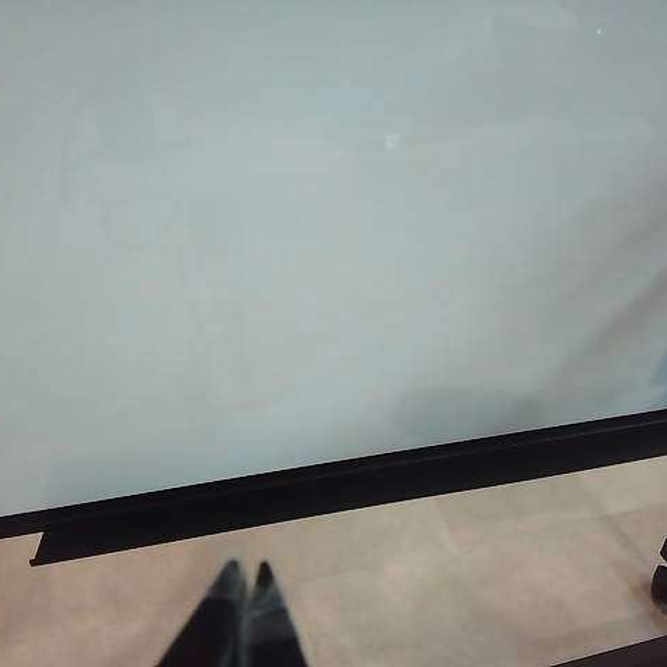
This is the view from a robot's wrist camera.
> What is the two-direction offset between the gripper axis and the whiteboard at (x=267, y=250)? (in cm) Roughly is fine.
left: 1 cm; down: 3 cm
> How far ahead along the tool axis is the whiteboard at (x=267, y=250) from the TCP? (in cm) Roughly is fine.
approximately 22 cm
